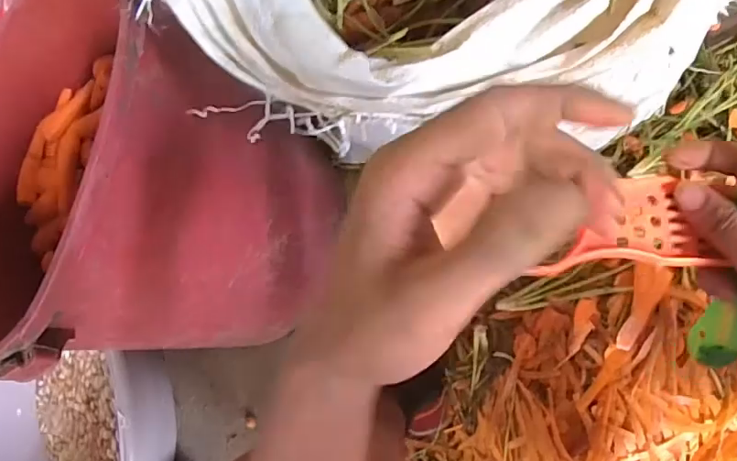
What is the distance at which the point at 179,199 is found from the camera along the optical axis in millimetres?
525

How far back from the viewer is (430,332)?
17.5cm

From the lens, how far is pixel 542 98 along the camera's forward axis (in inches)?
6.76

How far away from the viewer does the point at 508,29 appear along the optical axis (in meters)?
0.303

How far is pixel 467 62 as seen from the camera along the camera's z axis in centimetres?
30.8

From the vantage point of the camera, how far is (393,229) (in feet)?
0.603

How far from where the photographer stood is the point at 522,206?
15.9cm

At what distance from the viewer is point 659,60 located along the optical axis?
0.406 meters
